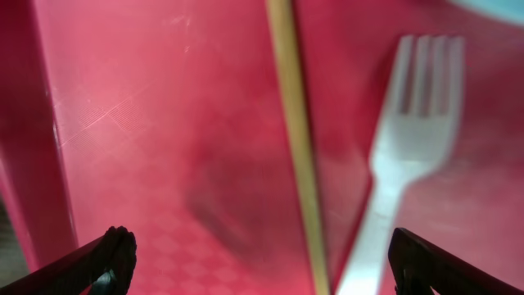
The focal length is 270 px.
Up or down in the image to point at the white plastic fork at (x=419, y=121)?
up
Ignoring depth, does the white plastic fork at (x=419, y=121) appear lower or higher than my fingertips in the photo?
higher
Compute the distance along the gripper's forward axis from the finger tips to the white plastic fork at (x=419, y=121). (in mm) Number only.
20
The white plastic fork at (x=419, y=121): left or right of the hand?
right
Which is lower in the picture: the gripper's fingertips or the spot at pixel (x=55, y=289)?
the spot at pixel (x=55, y=289)
